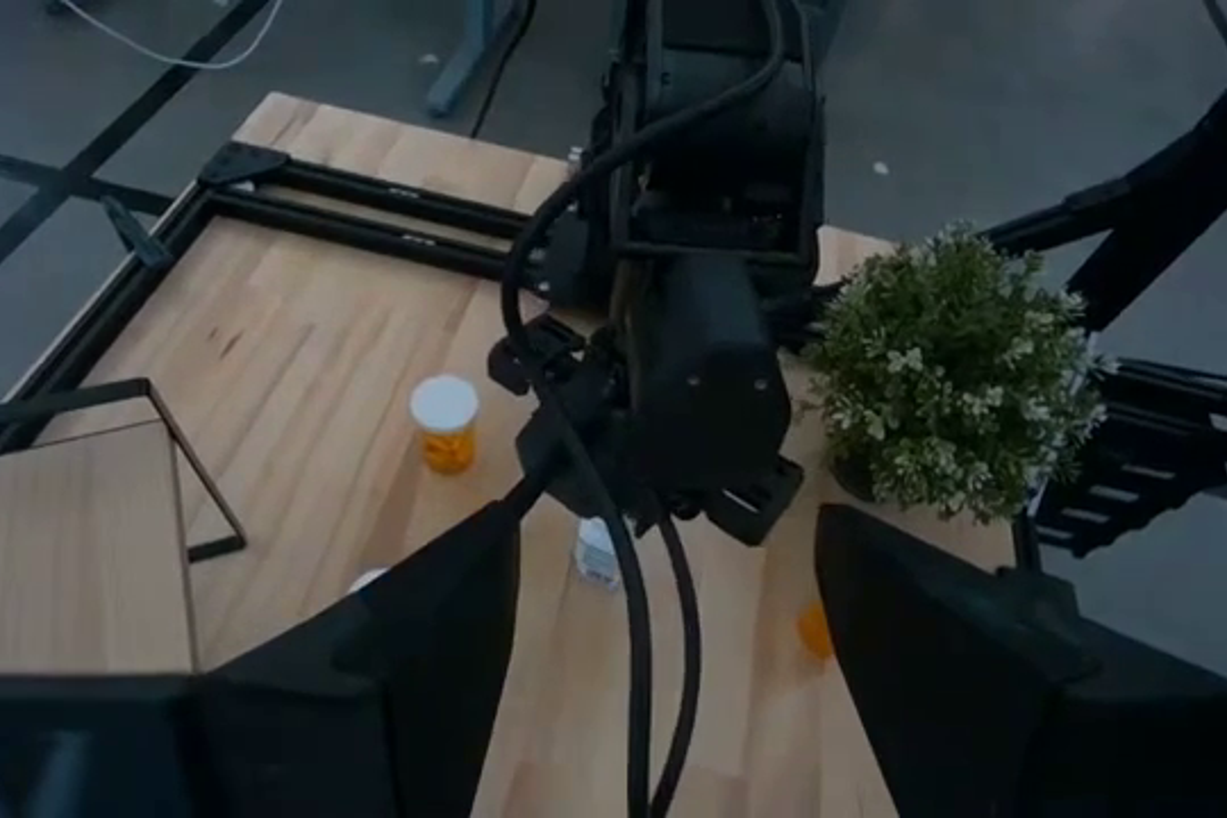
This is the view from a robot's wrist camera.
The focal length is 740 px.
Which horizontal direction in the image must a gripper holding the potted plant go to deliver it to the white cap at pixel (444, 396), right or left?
left

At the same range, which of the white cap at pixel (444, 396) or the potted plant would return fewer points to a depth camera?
the white cap

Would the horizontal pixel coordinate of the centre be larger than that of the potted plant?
no

